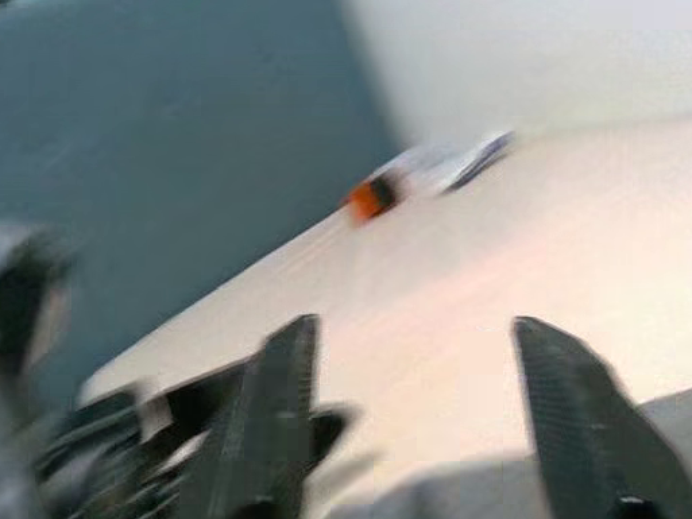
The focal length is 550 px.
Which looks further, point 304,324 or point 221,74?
point 221,74

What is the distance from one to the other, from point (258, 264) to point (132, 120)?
308 millimetres

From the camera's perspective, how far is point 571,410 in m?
0.081

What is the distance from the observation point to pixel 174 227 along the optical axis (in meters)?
0.904

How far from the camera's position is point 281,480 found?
2.78 inches

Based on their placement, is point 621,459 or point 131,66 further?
point 131,66

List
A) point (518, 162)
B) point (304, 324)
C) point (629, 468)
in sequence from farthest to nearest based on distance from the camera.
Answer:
point (518, 162)
point (304, 324)
point (629, 468)

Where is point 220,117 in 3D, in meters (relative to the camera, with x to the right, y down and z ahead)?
(-0.209, -0.237, 0.925)

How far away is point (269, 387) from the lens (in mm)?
85

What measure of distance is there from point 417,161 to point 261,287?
1.318 ft

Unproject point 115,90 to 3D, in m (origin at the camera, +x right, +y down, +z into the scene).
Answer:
(-0.360, -0.264, 0.874)

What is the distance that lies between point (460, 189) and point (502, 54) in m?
0.231

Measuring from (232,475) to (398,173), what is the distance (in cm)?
100.7

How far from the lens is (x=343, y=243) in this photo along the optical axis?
889 mm

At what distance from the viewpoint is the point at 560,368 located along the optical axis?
8.9 cm

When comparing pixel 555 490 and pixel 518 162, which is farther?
pixel 518 162

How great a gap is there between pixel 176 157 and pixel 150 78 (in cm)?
12.8

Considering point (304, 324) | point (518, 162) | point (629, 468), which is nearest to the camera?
point (629, 468)

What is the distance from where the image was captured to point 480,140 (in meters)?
0.981

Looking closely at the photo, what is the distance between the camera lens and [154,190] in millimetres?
891

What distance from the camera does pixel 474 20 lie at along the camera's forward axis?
0.886 m

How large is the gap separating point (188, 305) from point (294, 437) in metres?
0.875

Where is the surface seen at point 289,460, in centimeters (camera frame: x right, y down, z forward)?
(-0.8, 2.7, 7.4)
